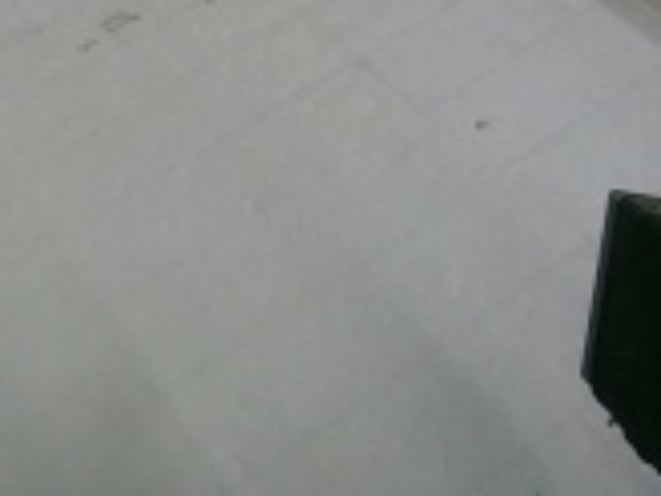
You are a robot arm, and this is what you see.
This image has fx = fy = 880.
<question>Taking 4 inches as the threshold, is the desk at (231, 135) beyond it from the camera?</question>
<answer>yes</answer>
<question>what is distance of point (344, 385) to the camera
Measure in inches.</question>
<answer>5.4</answer>
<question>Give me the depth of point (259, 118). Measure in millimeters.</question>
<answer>172</answer>
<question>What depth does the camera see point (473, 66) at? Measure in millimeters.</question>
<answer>177</answer>
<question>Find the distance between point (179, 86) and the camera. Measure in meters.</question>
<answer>0.179</answer>
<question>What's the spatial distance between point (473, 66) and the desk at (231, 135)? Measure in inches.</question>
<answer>1.9</answer>
